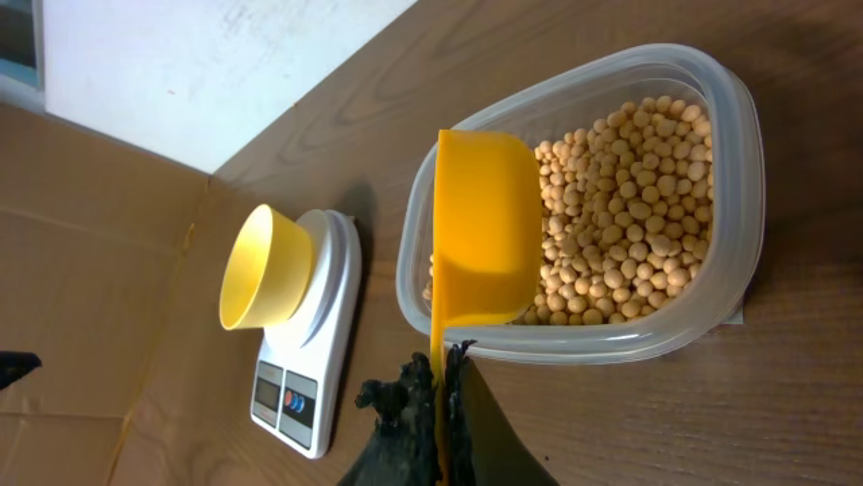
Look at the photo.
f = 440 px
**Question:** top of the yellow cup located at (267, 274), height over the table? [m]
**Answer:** 0.09

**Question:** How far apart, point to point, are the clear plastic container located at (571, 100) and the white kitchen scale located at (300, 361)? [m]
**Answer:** 0.32

